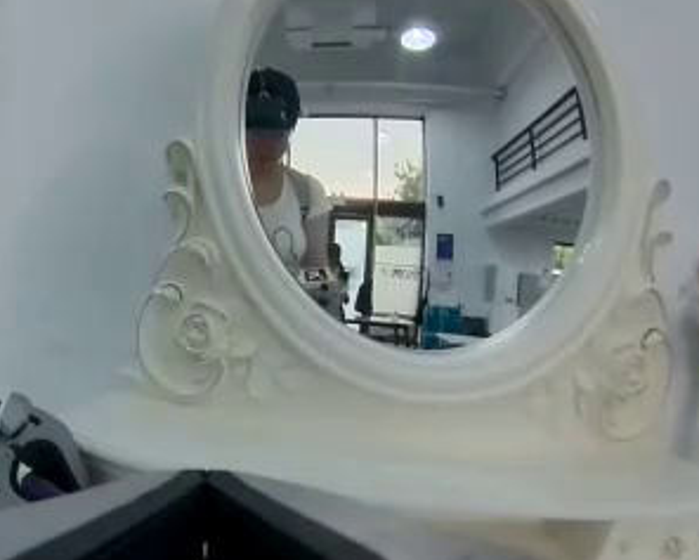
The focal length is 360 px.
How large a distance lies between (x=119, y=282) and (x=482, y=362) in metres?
0.458

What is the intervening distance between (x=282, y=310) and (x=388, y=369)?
0.127 m

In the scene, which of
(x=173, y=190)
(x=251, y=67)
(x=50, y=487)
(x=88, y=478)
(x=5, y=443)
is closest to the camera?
(x=5, y=443)

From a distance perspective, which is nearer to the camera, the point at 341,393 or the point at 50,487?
the point at 50,487

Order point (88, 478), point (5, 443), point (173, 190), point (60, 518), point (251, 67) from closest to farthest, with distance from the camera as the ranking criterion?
point (60, 518)
point (5, 443)
point (88, 478)
point (173, 190)
point (251, 67)

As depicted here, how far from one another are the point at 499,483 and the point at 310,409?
205 mm

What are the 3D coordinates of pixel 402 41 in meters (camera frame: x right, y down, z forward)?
(0.093, -0.325, 0.470)

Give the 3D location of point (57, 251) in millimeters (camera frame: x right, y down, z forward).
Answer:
(-420, -47, 403)

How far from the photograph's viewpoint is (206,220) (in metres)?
0.378

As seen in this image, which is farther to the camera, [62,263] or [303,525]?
[62,263]

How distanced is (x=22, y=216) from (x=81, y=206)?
0.130 metres

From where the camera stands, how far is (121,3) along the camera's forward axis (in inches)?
16.18

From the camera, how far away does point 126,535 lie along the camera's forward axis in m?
0.056

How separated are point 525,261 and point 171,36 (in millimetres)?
566

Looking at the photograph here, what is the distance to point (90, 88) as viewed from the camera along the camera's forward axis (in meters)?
0.408

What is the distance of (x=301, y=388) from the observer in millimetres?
387

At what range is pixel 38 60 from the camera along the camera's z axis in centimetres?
40.2

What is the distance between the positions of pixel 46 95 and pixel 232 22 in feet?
1.136

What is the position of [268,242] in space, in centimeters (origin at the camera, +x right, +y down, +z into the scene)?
(-8.7, -4.2, 38.7)

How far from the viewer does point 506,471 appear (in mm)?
366

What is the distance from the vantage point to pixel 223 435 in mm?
345

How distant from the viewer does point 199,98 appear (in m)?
0.375

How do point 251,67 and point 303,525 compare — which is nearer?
point 303,525
